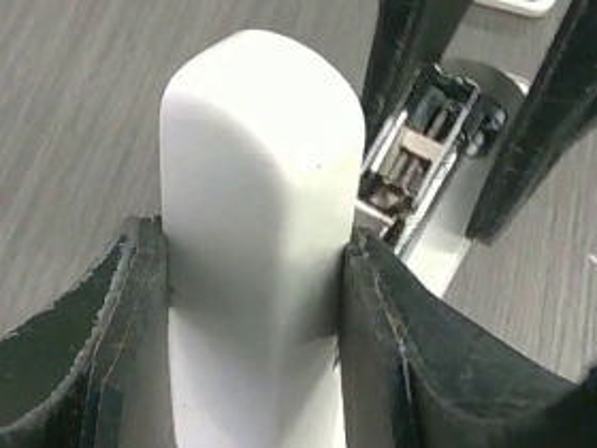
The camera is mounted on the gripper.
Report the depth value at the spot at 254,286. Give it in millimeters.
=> About 128 millimeters
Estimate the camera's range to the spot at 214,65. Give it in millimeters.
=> About 116 millimeters
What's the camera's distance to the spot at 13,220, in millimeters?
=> About 371 millimeters
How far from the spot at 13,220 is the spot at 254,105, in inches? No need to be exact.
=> About 11 inches
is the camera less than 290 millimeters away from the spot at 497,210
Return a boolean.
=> True
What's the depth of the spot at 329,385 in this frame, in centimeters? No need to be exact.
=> About 15 centimeters
